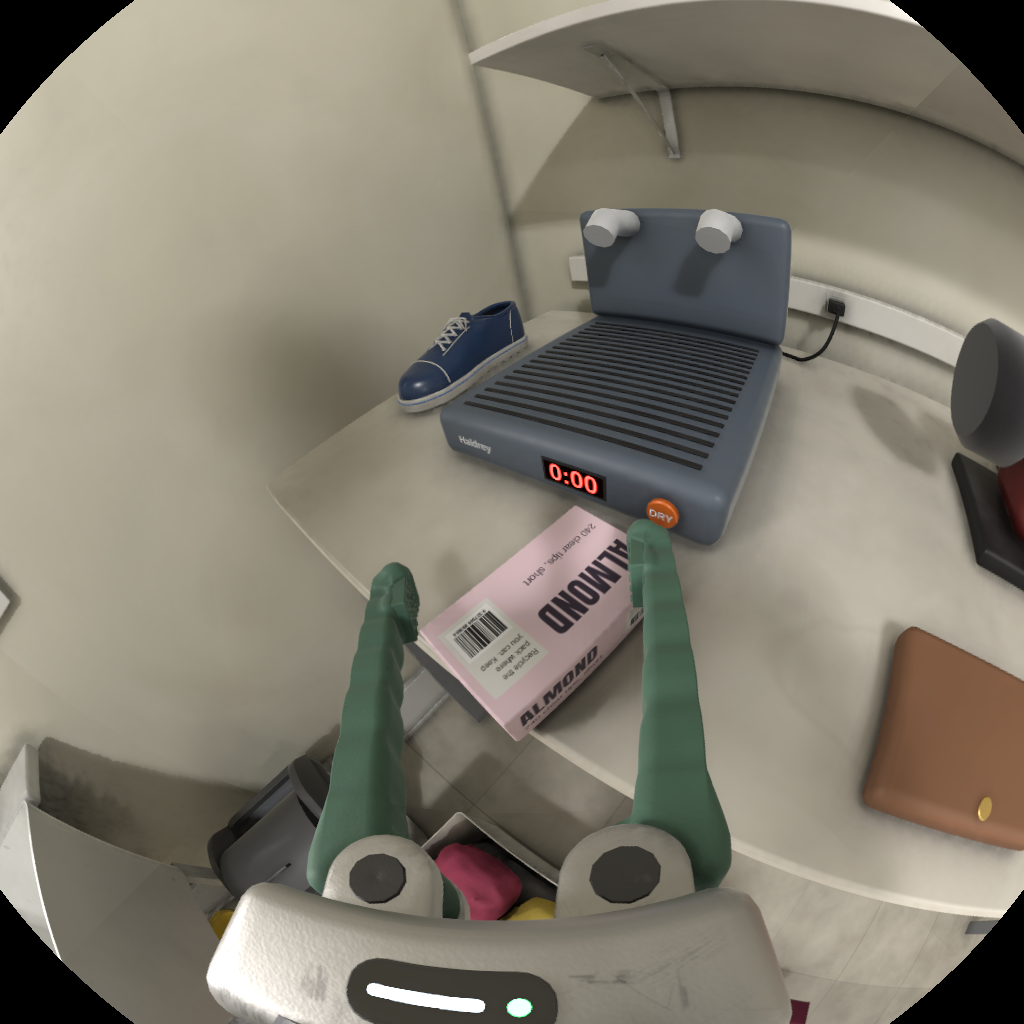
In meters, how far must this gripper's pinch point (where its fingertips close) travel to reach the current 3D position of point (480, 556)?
0.098

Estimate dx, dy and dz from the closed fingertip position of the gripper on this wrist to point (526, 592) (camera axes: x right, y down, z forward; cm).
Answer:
(0.4, 1.7, 2.3)

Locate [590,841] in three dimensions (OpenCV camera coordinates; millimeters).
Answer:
(11, 46, 39)

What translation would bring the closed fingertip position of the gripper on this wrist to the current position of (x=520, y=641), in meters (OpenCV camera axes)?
(0.001, 0.037, 0.003)

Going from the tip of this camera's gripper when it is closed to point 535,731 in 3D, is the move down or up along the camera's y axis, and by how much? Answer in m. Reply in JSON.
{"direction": "down", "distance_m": 0.088}

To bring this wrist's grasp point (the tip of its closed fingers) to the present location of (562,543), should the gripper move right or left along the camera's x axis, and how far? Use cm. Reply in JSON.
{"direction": "right", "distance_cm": 2.5}

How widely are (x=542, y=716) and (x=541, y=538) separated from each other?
3.90 inches

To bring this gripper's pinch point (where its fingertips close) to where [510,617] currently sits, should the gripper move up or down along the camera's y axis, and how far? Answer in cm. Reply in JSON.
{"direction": "down", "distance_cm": 2.8}

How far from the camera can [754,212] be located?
368 millimetres

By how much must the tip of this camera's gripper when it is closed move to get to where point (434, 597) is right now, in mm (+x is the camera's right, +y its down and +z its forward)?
(-55, 32, 75)

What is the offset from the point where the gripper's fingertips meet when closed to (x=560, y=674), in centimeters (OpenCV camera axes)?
(1.8, 4.8, -1.2)

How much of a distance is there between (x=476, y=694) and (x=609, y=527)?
0.387 feet

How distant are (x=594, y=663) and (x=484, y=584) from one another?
72 mm

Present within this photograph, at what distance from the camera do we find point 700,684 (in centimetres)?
17.1

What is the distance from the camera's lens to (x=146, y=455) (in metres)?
0.337

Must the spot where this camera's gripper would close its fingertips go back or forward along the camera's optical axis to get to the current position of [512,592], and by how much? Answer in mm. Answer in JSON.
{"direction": "forward", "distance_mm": 25}

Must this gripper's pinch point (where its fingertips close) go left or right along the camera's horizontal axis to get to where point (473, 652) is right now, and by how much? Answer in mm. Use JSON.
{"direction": "left", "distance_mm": 22}

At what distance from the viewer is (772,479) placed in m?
0.264

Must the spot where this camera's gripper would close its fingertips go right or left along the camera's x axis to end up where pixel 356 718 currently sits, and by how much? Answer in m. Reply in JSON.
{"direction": "left", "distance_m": 0.040}

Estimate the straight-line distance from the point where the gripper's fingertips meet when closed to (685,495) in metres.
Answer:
0.113
